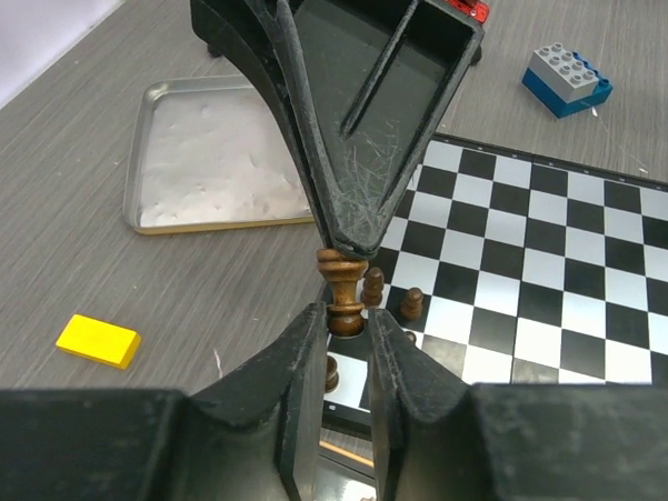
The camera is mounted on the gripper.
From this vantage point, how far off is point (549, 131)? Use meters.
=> 0.473m
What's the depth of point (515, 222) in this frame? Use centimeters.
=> 39.3cm
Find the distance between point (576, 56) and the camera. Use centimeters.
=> 49.8cm
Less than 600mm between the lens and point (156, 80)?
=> yes
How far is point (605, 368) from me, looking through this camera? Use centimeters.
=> 32.5cm
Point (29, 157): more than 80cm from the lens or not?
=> no
